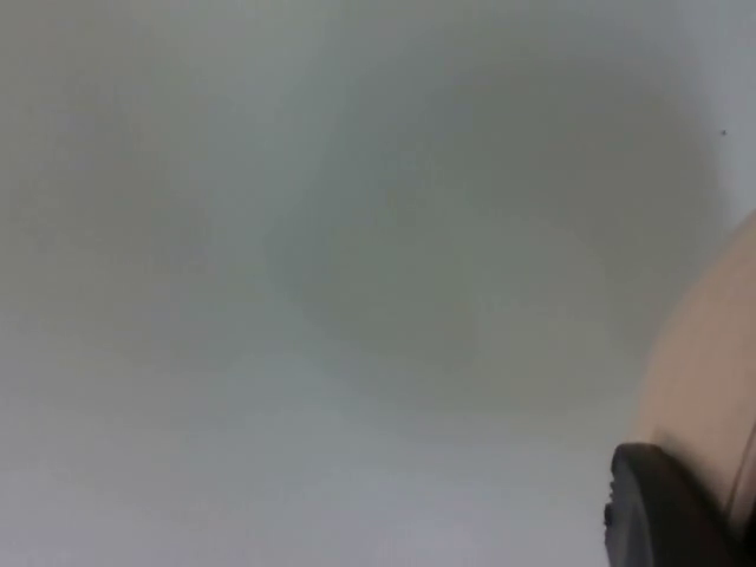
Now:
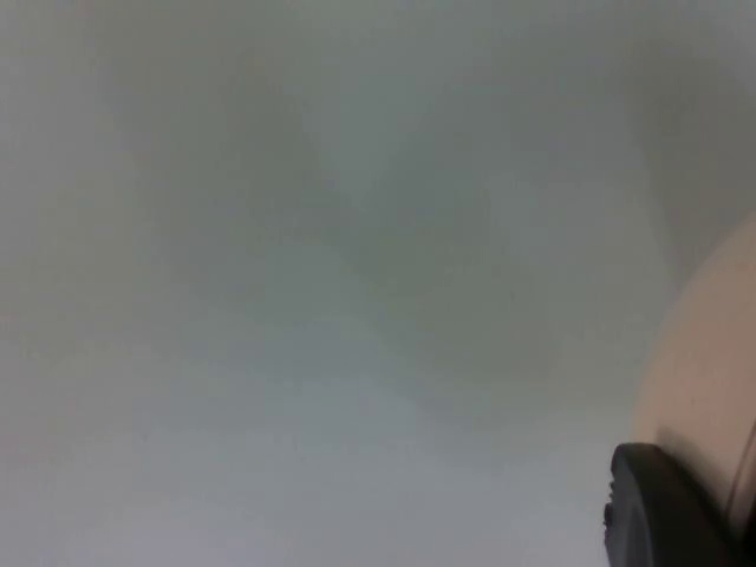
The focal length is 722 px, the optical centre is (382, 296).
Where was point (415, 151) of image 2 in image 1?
[221, 96]
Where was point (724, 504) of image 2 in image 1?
on the gripper
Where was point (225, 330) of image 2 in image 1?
out of view
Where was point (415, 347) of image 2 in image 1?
[216, 324]
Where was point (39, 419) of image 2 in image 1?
out of view
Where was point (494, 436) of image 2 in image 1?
[305, 426]
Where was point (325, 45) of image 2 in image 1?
out of view
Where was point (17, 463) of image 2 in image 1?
out of view
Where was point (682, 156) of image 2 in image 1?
[508, 128]
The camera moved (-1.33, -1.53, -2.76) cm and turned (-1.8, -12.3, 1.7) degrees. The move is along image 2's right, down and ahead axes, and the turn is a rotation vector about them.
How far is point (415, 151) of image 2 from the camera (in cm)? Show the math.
Same point in image 1: (221, 96)
Lens distortion: small
With the camera's turn undone = (221, 96) rotated by (1.8, 12.3, -1.7) degrees = (372, 79)
Parallax in y = 79 - 151 = -72 px
Pixels from centre = 79 - 296 = -217 px
Depth = (focal length · move down - pixels from centre · move ahead) / parallax = (722 · (-1.53) - (-217) · (-2.76)) / (-72) = (-1104.66 - 598.92) / (-72) = -1703.58 / (-72) = 23.7 cm
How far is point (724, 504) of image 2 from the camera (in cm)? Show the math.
Same point in image 1: it moves with the camera, so can't triangulate
Estimated depth ≈ 9.5 cm
